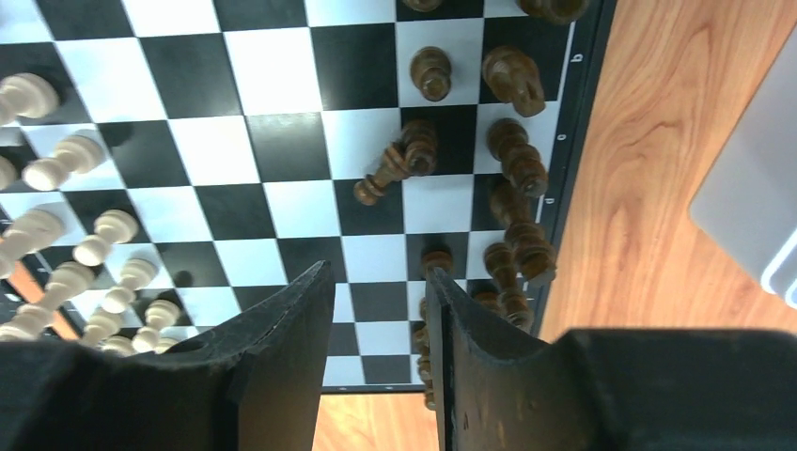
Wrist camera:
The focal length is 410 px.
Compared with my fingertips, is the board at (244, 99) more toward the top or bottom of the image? top
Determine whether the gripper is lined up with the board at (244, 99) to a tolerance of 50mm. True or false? false
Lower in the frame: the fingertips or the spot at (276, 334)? the spot at (276, 334)
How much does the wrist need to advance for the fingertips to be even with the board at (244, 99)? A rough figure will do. 6cm
